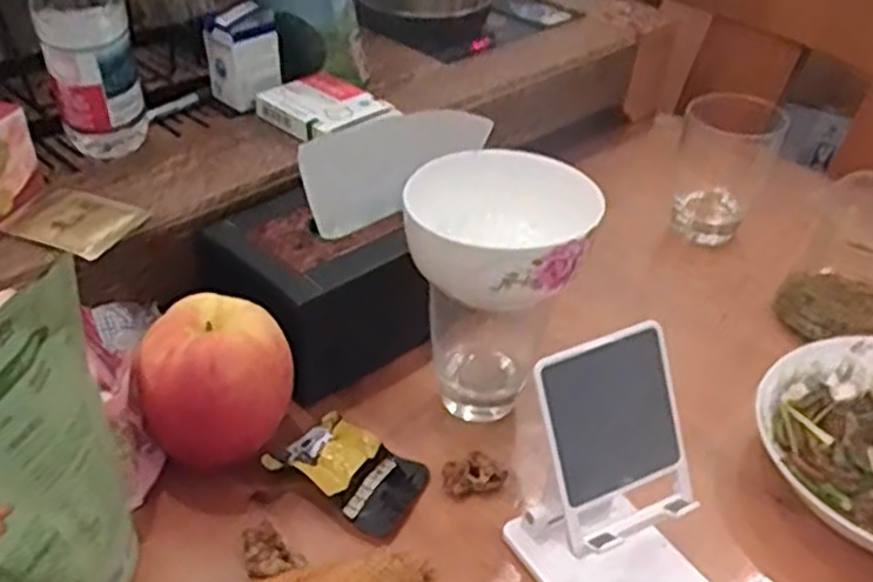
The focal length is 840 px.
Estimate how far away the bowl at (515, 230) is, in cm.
49.4
